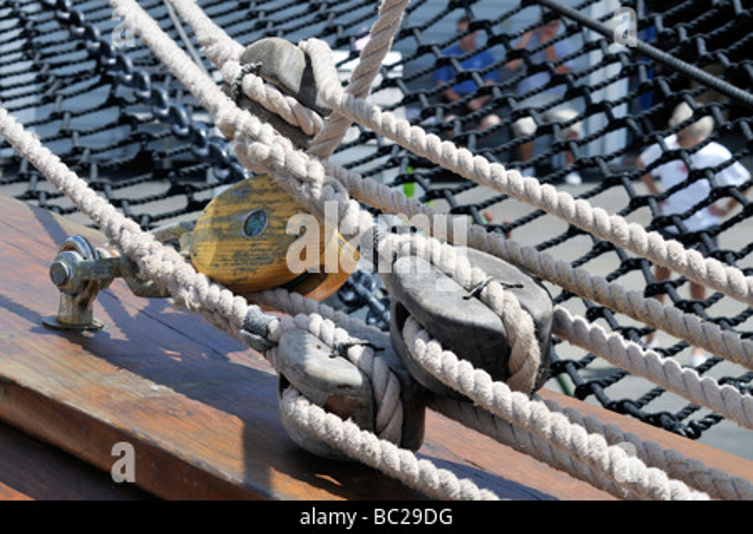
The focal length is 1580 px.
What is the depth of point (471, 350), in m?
1.466
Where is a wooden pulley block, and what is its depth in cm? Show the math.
Position in the image: (268, 243)
Edges: (196, 221), (353, 268)
Span in pixels = √((353 − 196)² + (268 − 221)²) = 164 px
Real span ≈ 18.0 cm
Depth = focal length × real span / span in pixels = 1580 × 18.0 / 164 = 173.4 cm
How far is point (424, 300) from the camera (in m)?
1.480
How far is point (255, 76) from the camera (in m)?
1.741
